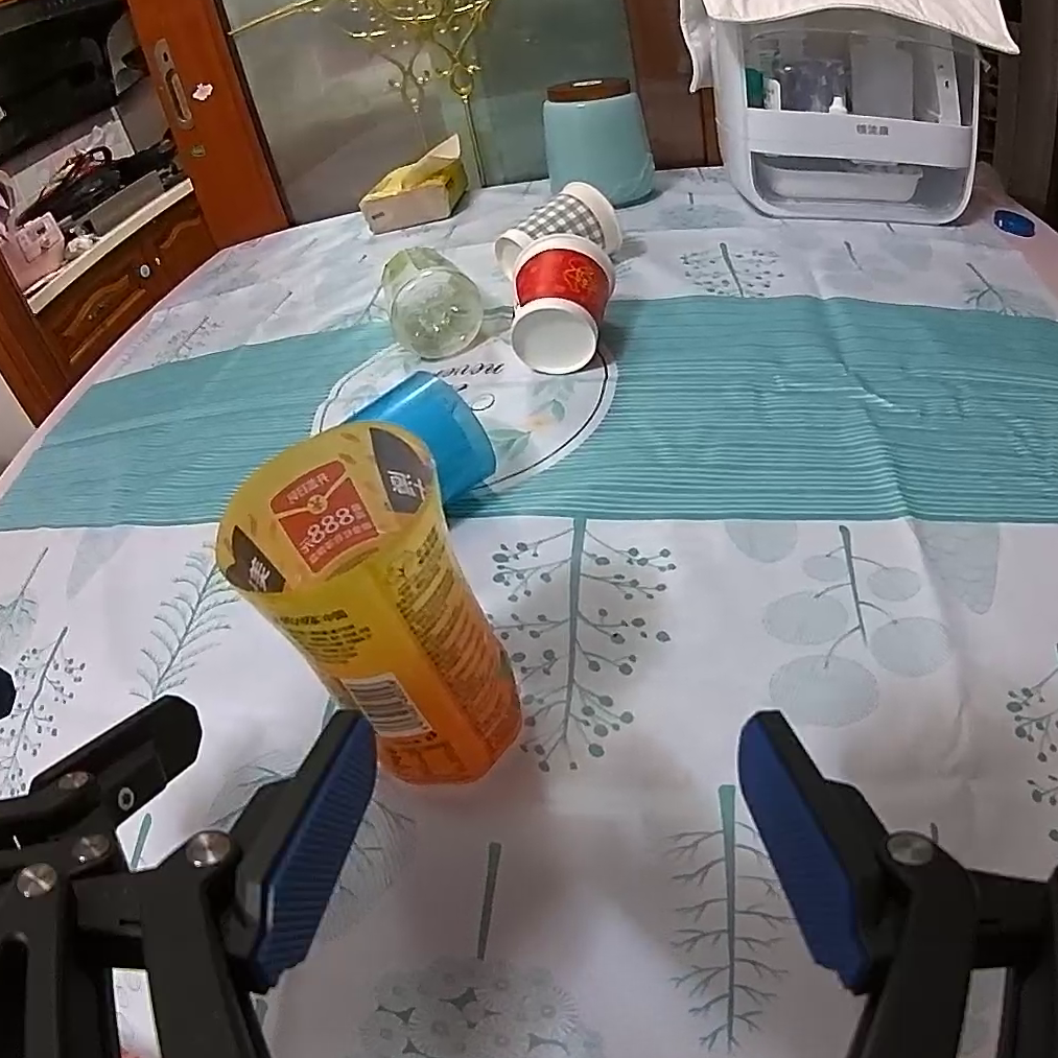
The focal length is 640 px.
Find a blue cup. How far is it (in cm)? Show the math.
Location: (424, 404)
Opposite edges: (386, 392), (487, 478)
Size in the image = √((487 − 386)² + (478 − 392)²) = 133 px
True size ≈ 6.6 cm
Distance = focal length × true size ÷ size in the image = 640 × 6.6 ÷ 133 = 31.8 cm
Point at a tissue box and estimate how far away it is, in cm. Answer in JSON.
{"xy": [418, 192], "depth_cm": 62.1}
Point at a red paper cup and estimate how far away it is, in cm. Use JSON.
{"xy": [563, 277], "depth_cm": 36.8}
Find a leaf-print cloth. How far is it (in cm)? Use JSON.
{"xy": [853, 479], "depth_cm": 29.8}
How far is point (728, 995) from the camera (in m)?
0.163
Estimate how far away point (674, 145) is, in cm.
69.2
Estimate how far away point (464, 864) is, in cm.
20.7
